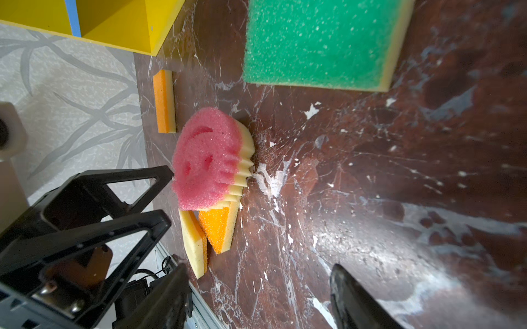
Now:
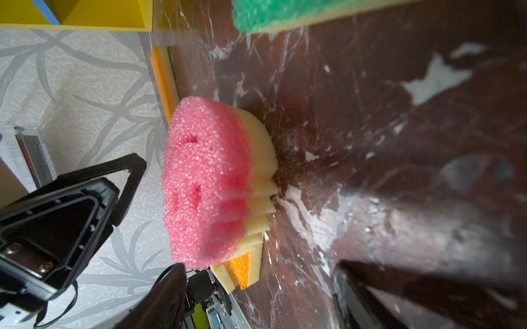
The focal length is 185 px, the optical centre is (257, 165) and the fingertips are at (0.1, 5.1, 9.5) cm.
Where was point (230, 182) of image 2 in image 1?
[231, 150]
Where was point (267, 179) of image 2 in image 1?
[248, 157]
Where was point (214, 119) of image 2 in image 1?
[225, 119]
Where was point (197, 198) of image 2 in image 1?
[208, 161]
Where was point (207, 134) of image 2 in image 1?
[220, 126]
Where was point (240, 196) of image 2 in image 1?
[235, 159]
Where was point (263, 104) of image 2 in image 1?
[249, 117]
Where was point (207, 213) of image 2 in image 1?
[218, 166]
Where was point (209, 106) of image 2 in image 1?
[222, 112]
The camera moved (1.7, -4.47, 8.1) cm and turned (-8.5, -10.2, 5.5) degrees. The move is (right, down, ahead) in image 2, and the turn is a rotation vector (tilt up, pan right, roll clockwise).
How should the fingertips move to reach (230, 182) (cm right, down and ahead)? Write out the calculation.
Match in image 1: (231, 150)
Lens distortion: small
With the camera's turn undone = (231, 150) rotated by (8.5, 10.2, -5.5) degrees = (261, 123)
Shift in y = 123 - 182 = -59 px
Pixels from centre = 123 - 165 = -42 px
Depth = (focal length × move down - pixels from centre × move ahead) / shift = (185 × (-4.47) - (-42) × 8.1) / (-59) = (-826.95 - (-340.2)) / (-59) = -486.75 / (-59) = 8.2 cm
Right of the camera = (x - centre x) × depth / focal length = (230 - 257) × 8.2 / 185 = -1.2 cm
Down from the camera = (y - centre y) × depth / focal length = (182 - 165) × 8.2 / 185 = 0.8 cm
Offset = (right, down, depth) - fingertips = (-1.2, 0.8, 8.2) - (0.1, 5.1, 9.5) = (-1.3, -4.3, -1.3) cm
If I closed now, would that point be between the fingertips? no
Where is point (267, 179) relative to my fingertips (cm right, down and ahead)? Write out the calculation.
Match in image 1: (248, 157)
Lens distortion: small
With the camera's turn undone = (248, 157) rotated by (8.5, 10.2, -5.5) degrees = (279, 128)
Shift in y = 128 - 179 = -51 px
Pixels from centre = 128 - 165 = -37 px
Depth = (focal length × move down - pixels from centre × move ahead) / shift = (185 × (-4.47) - (-37) × 8.1) / (-51) = (-826.95 - (-299.7)) / (-51) = -527.25 / (-51) = 10.3 cm
Right of the camera = (x - centre x) × depth / focal length = (267 - 257) × 10.3 / 185 = 0.6 cm
Down from the camera = (y - centre y) × depth / focal length = (179 - 165) × 10.3 / 185 = 0.8 cm
Offset = (right, down, depth) - fingertips = (0.6, 0.8, 10.3) - (0.1, 5.1, 9.5) = (0.5, -4.3, 0.8) cm
If I closed now, would that point be between the fingertips? no
